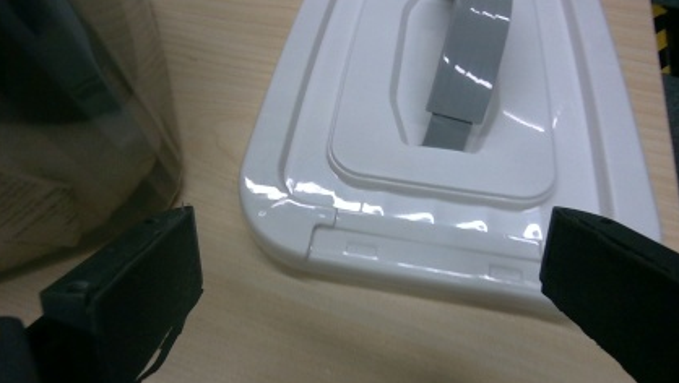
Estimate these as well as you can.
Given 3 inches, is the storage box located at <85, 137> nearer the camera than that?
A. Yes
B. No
B

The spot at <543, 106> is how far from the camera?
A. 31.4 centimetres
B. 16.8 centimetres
B

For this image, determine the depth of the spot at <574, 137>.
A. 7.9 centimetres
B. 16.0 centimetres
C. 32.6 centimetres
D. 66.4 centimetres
B

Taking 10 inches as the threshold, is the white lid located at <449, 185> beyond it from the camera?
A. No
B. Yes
A

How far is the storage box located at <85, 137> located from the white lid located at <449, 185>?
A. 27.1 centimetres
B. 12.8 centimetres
B

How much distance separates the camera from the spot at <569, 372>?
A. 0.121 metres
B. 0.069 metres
A

